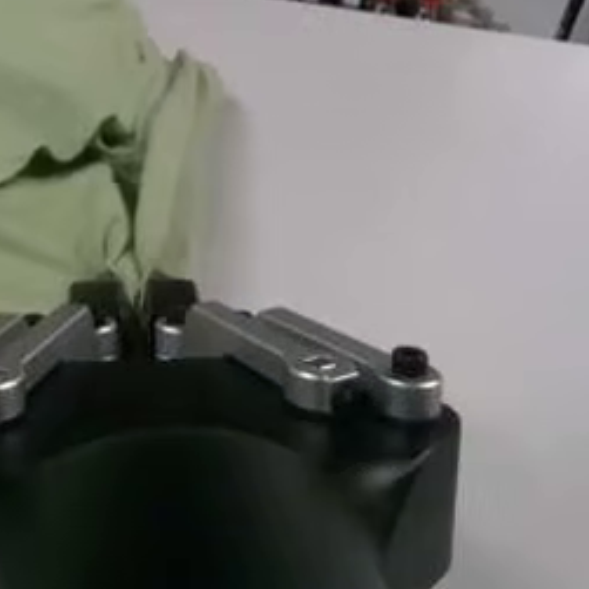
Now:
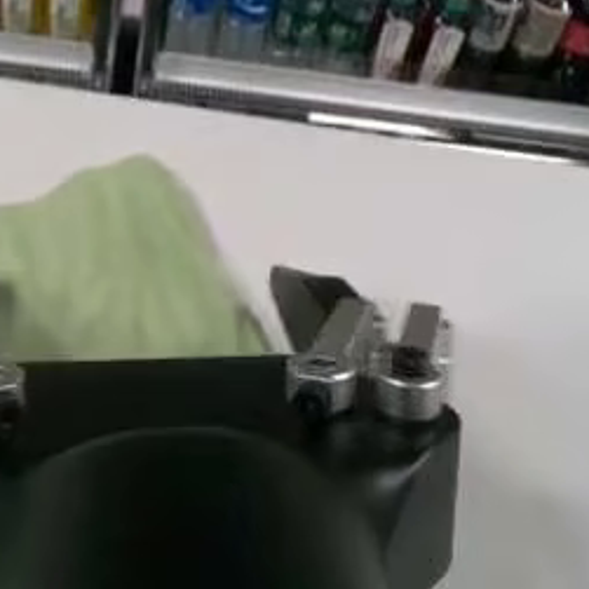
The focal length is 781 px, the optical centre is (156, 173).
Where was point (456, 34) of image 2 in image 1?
hidden
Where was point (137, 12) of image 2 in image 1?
hidden
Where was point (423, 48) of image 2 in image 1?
hidden
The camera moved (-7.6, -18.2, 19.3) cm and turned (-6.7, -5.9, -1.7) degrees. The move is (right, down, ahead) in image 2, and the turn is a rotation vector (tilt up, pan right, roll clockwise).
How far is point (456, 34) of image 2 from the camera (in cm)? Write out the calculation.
Match in image 1: hidden, so can't triangulate
Depth by eye ≈ 112.0 cm
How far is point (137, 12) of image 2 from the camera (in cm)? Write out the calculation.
Match in image 1: hidden, so can't triangulate
Depth by eye ≈ 100.6 cm
